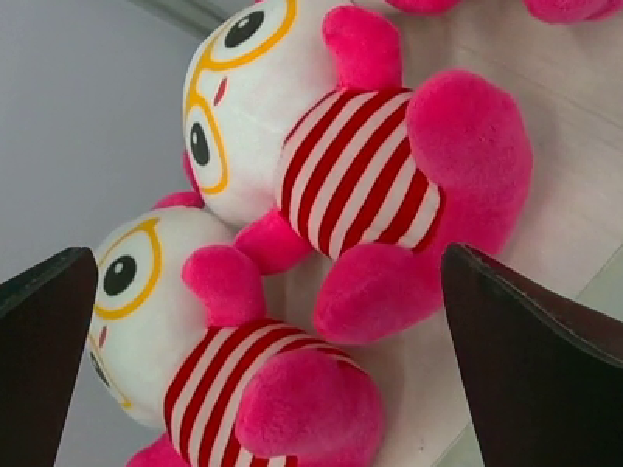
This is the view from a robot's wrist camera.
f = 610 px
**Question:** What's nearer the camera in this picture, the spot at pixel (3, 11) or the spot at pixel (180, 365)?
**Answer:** The spot at pixel (180, 365)

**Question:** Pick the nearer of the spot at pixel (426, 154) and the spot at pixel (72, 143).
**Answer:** The spot at pixel (426, 154)

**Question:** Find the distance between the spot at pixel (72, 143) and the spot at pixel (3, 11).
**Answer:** 12.7 centimetres

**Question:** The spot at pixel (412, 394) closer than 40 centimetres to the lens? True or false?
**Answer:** True

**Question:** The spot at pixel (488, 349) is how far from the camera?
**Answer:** 12.2 centimetres

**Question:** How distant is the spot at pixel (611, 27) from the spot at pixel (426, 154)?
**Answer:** 11.0 centimetres

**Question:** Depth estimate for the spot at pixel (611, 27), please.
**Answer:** 24.9 centimetres

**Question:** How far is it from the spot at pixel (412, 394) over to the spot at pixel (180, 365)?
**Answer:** 10.2 centimetres

